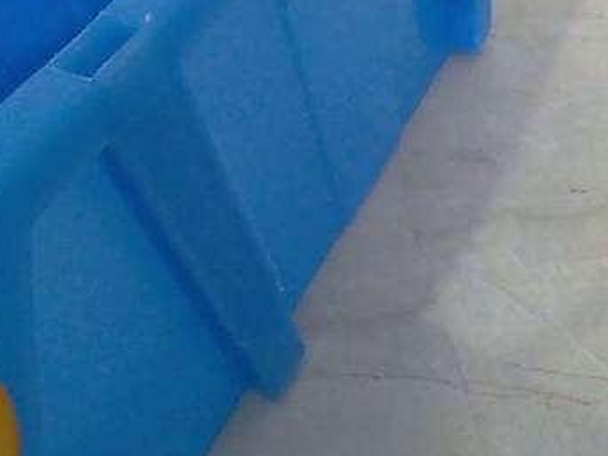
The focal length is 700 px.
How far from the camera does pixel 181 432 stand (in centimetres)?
16.2

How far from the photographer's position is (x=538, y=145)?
0.213 m

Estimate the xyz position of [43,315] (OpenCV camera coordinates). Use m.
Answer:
(-0.039, 0.013, 0.109)

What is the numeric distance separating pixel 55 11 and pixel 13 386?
187mm

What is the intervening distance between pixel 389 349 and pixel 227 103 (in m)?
0.085

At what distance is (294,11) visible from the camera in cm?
14.3

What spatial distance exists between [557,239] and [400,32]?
7.4 cm

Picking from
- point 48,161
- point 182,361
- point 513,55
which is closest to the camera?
point 48,161

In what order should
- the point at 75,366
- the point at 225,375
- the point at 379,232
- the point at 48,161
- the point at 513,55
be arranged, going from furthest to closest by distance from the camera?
the point at 513,55, the point at 379,232, the point at 225,375, the point at 75,366, the point at 48,161

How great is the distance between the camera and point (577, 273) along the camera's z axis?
0.607 ft

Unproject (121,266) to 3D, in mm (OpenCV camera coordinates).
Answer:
(-31, 6, 122)

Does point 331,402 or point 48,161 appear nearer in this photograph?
point 48,161

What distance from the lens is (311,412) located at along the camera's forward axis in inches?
7.08

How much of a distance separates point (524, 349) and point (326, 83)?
8.3 cm

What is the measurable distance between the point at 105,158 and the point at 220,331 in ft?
0.196

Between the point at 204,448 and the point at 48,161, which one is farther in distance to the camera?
the point at 204,448

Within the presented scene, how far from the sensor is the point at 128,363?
0.134 m

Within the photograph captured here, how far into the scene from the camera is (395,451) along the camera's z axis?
169mm

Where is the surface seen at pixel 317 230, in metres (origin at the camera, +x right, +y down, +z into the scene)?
(0.004, 0.000, 0.191)

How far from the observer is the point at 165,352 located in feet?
0.471

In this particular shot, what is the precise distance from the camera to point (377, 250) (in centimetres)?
20.4

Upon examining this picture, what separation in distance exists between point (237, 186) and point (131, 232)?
31 millimetres
